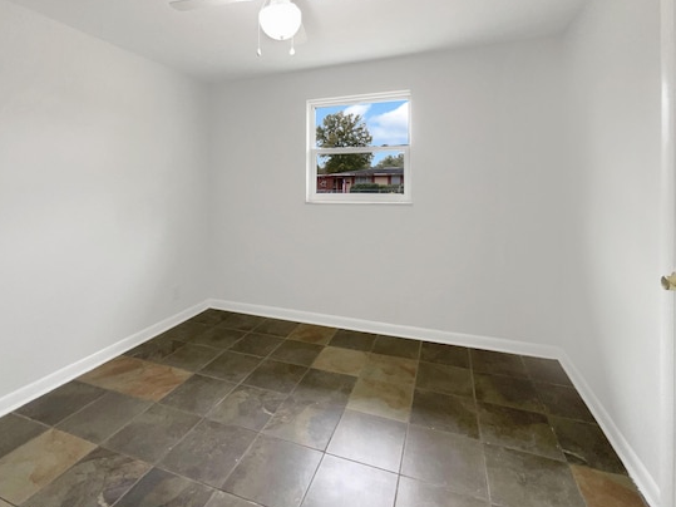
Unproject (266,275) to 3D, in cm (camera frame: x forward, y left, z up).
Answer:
(340, 77, -23)

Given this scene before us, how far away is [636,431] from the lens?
1636 mm

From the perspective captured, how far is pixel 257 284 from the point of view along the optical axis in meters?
3.45

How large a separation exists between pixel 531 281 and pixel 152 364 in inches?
118

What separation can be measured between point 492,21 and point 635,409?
235cm

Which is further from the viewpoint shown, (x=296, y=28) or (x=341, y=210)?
(x=341, y=210)

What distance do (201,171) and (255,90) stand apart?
3.25ft

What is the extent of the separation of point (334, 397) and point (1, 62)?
9.25 feet

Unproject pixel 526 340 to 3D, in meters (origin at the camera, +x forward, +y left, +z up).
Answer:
(2.76, -1.48, -0.69)

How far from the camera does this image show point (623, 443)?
1725mm

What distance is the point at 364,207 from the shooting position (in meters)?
3.01

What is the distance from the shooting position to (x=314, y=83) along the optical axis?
300 cm

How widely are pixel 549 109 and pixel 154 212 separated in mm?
3310

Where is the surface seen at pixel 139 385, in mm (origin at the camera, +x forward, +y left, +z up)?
(2169, 1358, -899)

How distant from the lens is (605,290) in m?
1.97

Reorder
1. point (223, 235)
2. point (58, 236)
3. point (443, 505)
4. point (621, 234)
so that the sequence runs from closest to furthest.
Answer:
point (443, 505), point (621, 234), point (58, 236), point (223, 235)

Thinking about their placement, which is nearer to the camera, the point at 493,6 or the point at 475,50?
the point at 493,6

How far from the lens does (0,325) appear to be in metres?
1.83

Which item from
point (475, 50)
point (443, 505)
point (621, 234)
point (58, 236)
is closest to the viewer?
point (443, 505)

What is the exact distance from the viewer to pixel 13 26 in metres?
1.76

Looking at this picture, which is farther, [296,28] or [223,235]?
[223,235]

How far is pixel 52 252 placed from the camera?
2075mm

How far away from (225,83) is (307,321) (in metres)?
2.60
